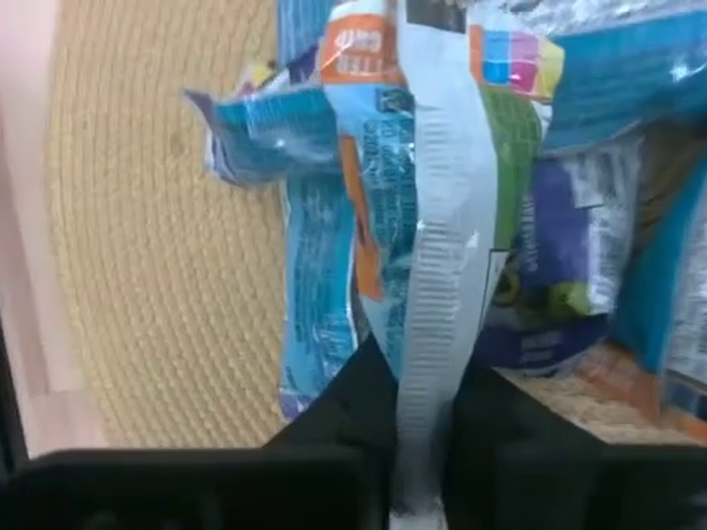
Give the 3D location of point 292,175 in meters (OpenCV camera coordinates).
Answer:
(-0.015, -0.022, 0.117)

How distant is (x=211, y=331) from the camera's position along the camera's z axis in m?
0.158

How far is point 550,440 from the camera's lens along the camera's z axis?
60mm

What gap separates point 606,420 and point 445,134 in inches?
3.18

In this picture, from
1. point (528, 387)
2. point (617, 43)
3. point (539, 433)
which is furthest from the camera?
point (528, 387)

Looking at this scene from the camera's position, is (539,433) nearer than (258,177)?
Yes

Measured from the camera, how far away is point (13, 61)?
18.6 centimetres

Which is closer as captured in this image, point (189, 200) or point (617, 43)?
point (617, 43)

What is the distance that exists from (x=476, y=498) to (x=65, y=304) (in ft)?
0.566

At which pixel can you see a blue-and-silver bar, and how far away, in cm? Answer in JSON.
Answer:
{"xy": [423, 177], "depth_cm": 7.2}

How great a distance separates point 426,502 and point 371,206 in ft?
0.168

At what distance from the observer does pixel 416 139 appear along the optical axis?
7.3 centimetres

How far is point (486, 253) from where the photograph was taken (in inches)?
2.94

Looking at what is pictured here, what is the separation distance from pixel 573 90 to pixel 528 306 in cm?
4.4

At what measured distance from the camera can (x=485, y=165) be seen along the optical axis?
0.073 meters

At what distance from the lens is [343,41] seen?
0.081 metres

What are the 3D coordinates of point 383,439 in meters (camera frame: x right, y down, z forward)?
(0.004, 0.022, 0.061)

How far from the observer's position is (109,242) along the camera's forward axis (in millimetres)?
172
